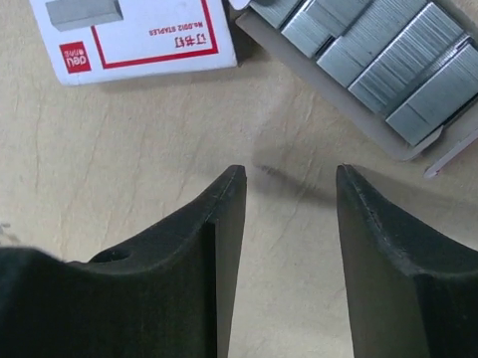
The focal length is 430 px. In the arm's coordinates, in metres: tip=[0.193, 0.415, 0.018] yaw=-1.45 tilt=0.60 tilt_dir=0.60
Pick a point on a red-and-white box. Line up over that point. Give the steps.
Red-and-white box: at (165, 36)
Spot straight below the gripper: (297, 165)
Offset right in the picture ≈ -0.036 m
Offset up in the picture ≈ 0.048 m
Picture right, in the arm's axes = (cos(yaw), sin(yaw)) = (cos(-1.45), sin(-1.45)) = (0.121, -0.993)
Picture up, in the arm's axes = (-sin(yaw), cos(yaw)) = (0.993, 0.121)
Move = offset right × picture right + offset up × picture up = -0.036 × (0.121, -0.993) + 0.048 × (0.993, 0.121) = (0.043, 0.042) m
New position = tip + move = (0.193, 0.415) + (0.043, 0.042) = (0.236, 0.457) m
Distance to move = √(0.043² + 0.042²) = 0.060 m
Lined up to begin with (within 0.02 m)? 0.060 ≥ 0.02, so no
